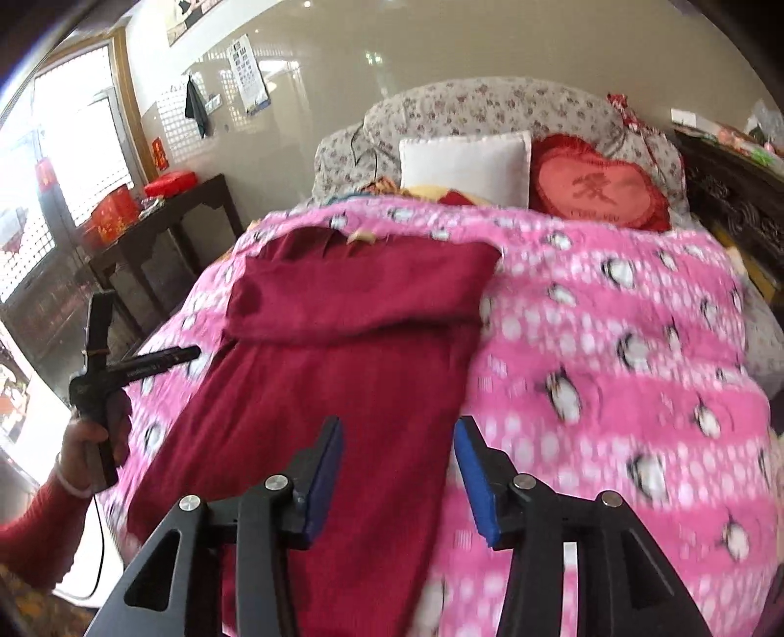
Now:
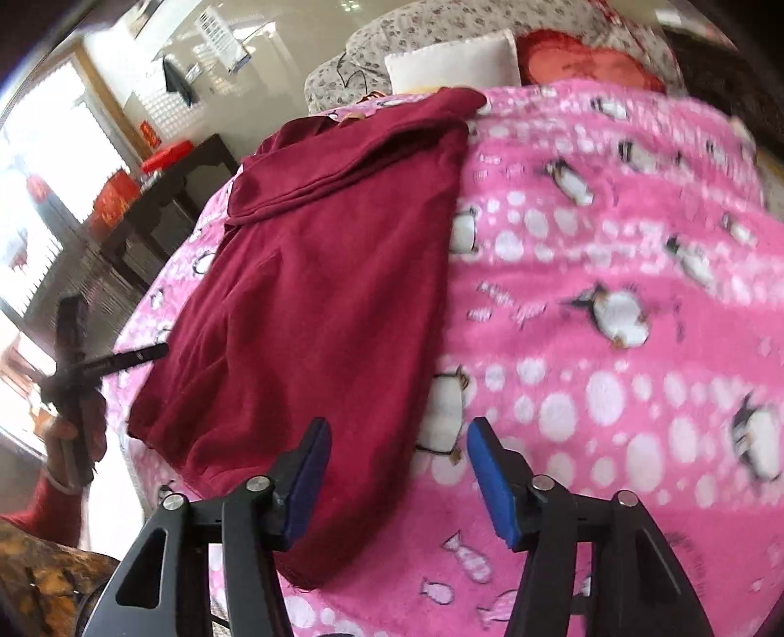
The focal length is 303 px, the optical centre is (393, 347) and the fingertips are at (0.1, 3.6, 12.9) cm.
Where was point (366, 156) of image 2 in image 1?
[376, 328]
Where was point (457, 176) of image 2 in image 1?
[464, 382]
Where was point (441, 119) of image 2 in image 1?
[459, 311]
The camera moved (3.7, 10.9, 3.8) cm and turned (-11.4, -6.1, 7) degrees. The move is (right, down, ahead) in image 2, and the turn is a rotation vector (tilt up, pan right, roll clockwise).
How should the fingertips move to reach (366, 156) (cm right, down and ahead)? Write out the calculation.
In image 1: (376, 328)
Lens distortion: too large to triangulate
Estimated depth ≈ 26.3 cm
Right of the camera ≈ -2.7 cm
Down from the camera ≈ -19.5 cm
From the fingertips = (right, down, depth) − fingertips = (-2.7, -19.5, 26.3) − (0.1, 3.6, 12.9) = (-2.8, -23.1, 13.4) cm
Between the fingers? no
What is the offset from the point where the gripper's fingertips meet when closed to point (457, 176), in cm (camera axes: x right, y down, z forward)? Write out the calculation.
In image 1: (464, 382)
Lens distortion: too large to triangulate
Estimated depth ≈ 21.0 cm
Right of the camera ≈ 5.1 cm
Down from the camera ≈ -13.6 cm
From the fingertips = (right, down, depth) − fingertips = (5.1, -13.6, 21.0) − (0.1, 3.6, 12.9) = (5.0, -17.2, 8.1) cm
Between the fingers? no
